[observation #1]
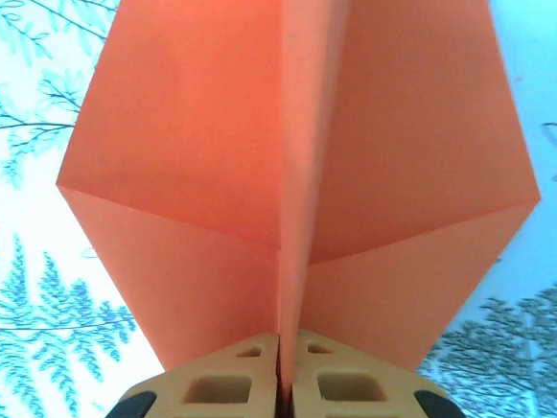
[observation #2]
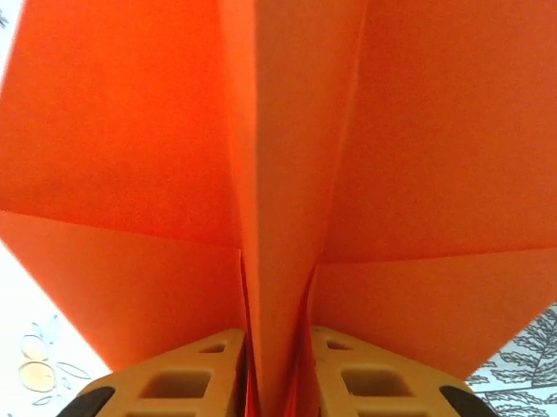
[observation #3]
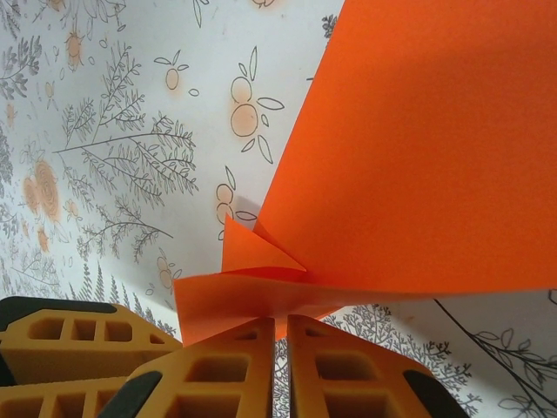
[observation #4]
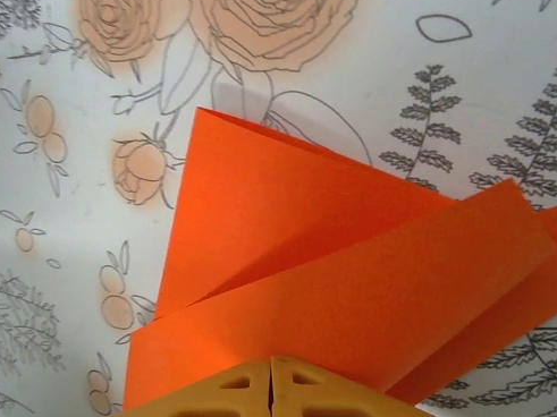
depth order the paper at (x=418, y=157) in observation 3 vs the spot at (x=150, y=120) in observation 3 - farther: the spot at (x=150, y=120) in observation 3
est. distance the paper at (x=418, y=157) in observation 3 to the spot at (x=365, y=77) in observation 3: 2.3 centimetres
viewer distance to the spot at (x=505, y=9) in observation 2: 7.8 centimetres
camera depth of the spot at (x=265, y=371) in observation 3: 6.5 centimetres
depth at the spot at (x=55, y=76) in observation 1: 11.1 centimetres
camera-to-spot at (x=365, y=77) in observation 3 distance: 8.2 centimetres
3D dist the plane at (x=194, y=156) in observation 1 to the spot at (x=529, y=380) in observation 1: 9.9 centimetres
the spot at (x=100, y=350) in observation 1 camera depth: 12.6 centimetres
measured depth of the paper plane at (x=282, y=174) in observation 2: 7.6 centimetres
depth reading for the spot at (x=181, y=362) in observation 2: 7.3 centimetres
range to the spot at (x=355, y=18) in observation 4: 8.4 centimetres
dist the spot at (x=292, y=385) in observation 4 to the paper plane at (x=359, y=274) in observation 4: 2.3 centimetres
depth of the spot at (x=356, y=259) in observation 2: 9.1 centimetres
